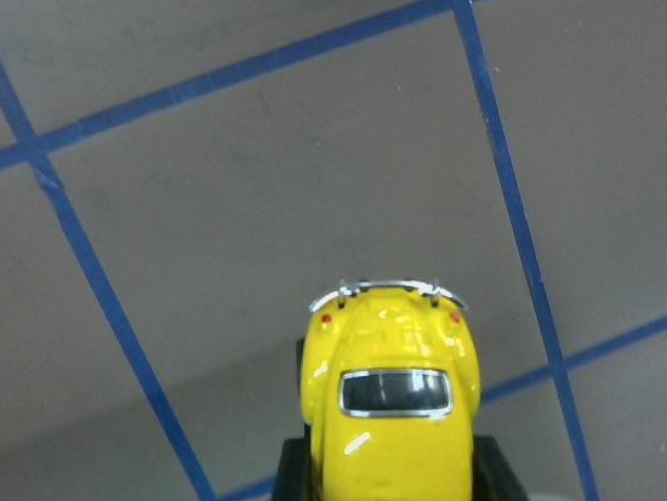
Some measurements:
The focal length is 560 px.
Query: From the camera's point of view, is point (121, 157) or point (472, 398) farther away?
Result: point (121, 157)
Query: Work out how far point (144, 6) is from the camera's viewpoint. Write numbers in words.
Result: twenty-nine centimetres
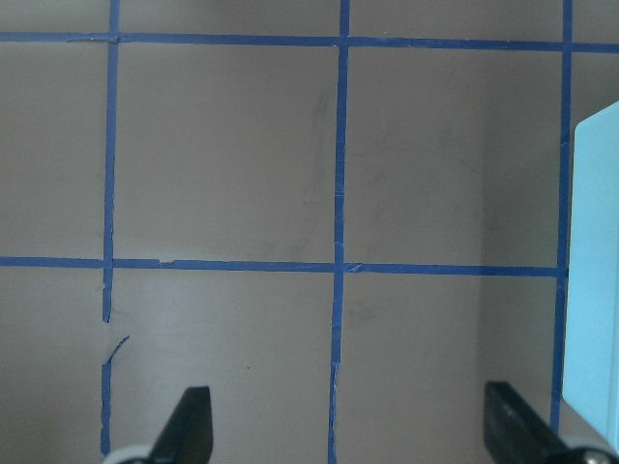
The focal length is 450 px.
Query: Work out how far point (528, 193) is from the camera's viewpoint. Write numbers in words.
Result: forty-eight centimetres
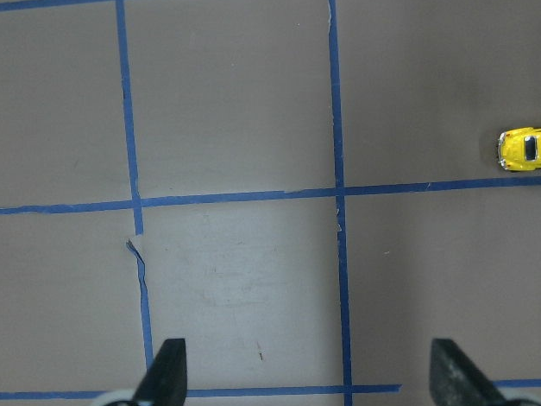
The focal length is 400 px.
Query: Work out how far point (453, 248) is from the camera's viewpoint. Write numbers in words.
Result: forty-six centimetres
